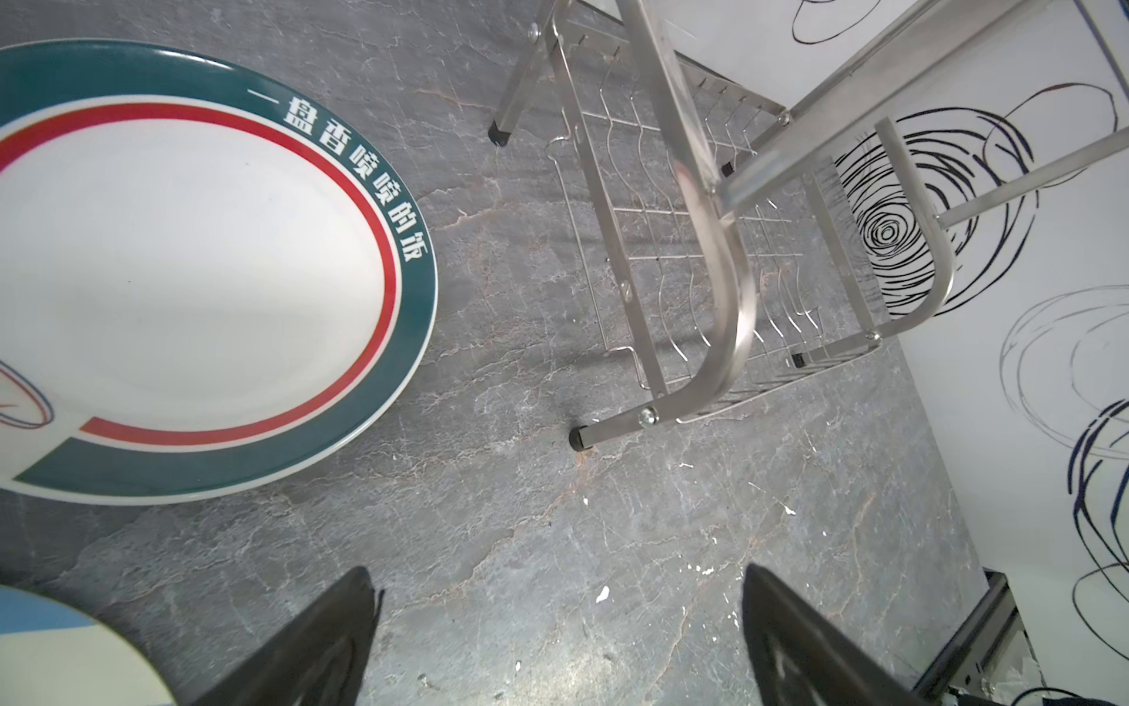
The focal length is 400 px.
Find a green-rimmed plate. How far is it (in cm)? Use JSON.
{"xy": [183, 262], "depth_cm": 18.4}
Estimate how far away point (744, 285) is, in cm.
15.5
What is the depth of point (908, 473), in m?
0.518
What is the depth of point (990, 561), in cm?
58.3
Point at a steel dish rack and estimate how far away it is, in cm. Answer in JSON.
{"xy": [732, 275], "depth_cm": 15.4}
